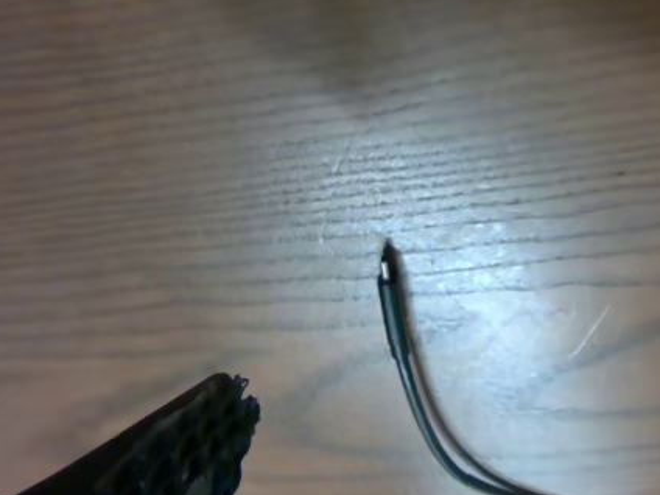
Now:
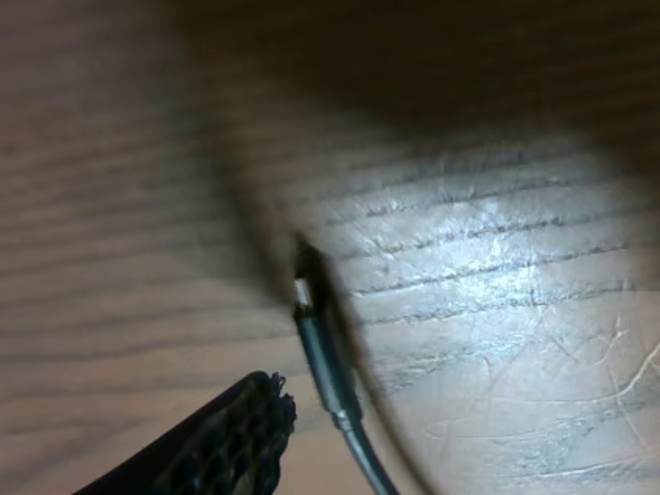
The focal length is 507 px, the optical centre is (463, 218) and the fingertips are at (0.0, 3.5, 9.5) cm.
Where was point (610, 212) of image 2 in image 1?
[567, 235]
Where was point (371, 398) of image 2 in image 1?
[412, 346]
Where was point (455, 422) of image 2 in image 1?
[463, 367]
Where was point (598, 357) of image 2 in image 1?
[557, 327]
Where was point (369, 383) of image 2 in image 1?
[412, 336]
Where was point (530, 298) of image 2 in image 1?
[517, 285]
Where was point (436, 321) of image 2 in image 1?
[459, 296]
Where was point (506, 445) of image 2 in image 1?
[495, 387]
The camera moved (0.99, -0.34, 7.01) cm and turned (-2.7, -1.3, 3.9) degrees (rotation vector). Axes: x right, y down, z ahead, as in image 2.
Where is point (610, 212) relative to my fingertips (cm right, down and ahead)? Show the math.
Match in image 1: (567, 235)
Lens distortion: small
Corrected for the turn = (567, 235) rotated by (2.7, 1.3, -3.9) degrees = (579, 204)
Shift in x = 579 - 610 = -31 px
Pixels from centre = 579 - 463 = 116 px
Depth = (focal length × move right - pixels from centre × move ahead) / shift = (507 × 0.99 - 116 × 7.01) / (-31) = (501.93 - 813.16) / (-31) = -311.23 / (-31) = 10.0 cm
Right of the camera = (x - centre x) × depth / focal length = (610 - 463) × 10.0 / 507 = 2.9 cm
Down from the camera = (y - centre y) × depth / focal length = (212 - 218) × 10.0 / 507 = -0.1 cm
From the fingertips = (right, down, depth) - fingertips = (2.9, -0.1, 10.0) - (0.0, 3.5, 9.5) = (2.9, -3.6, 0.5) cm
Between the fingers? no
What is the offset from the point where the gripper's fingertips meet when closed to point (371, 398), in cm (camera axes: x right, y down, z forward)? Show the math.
Match in image 1: (412, 346)
Lens distortion: small
Corrected for the turn = (412, 346) rotated by (2.7, 1.3, -3.9) degrees = (432, 323)
Shift in y = 323 - 398 = -75 px
Pixels from centre = 323 - 218 = 105 px
Depth = (focal length × move down - pixels from centre × move ahead) / shift = (507 × (-0.34) - 105 × 7.01) / (-75) = (-172.38 - 736.05) / (-75) = -908.43 / (-75) = 12.1 cm
Right of the camera = (x - centre x) × depth / focal length = (371 - 463) × 12.1 / 507 = -2.2 cm
Down from the camera = (y - centre y) × depth / focal length = (398 - 218) × 12.1 / 507 = 4.3 cm
From the fingertips = (right, down, depth) - fingertips = (-2.2, 4.3, 12.1) - (0.0, 3.5, 9.5) = (-2.2, 0.8, 2.6) cm
Between the fingers? no
